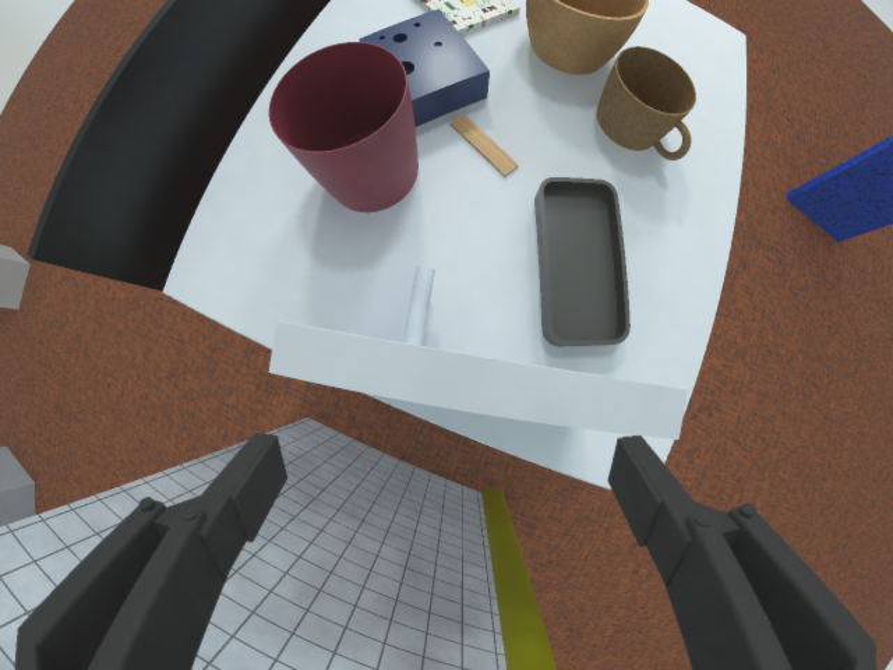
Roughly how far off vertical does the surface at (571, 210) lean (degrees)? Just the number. 90
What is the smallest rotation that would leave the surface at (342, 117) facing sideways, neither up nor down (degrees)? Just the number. 3
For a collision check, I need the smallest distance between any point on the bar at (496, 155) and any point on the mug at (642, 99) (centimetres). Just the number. 11.9
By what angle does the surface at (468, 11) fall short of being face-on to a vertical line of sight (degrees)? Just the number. 0
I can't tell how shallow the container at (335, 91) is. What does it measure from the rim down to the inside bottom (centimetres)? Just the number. 14.0
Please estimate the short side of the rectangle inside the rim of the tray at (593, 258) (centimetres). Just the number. 7.6
